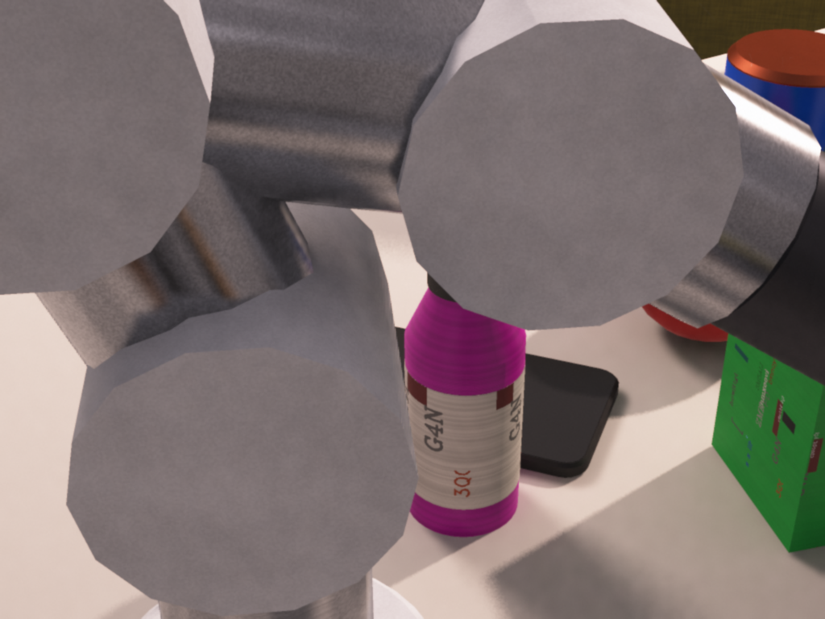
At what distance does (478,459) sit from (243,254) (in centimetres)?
21.8

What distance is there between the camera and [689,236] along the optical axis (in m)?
0.328

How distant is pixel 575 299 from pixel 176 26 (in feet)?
0.437

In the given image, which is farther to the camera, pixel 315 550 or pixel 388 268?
pixel 388 268

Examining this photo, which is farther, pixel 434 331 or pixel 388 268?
pixel 388 268

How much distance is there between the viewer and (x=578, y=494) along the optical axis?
54.6 centimetres

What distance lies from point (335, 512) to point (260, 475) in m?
0.022

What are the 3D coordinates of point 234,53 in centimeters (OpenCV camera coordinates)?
(-4.0, -5.7, 28.5)

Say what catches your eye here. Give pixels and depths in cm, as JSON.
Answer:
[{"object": "bottle", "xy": [463, 415], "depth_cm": 49.1}]

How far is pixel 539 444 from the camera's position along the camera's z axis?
56.2 cm

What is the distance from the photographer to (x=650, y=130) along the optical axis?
311 millimetres

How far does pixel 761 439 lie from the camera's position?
0.524m

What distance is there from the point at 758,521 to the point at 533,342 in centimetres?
15.7

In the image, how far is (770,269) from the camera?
13.46 inches

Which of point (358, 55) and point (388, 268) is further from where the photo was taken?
point (388, 268)

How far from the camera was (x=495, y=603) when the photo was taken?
494mm

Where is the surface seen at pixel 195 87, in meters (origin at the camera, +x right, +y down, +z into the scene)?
(-0.044, -0.045, 0.259)

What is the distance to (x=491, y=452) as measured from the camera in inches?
19.82
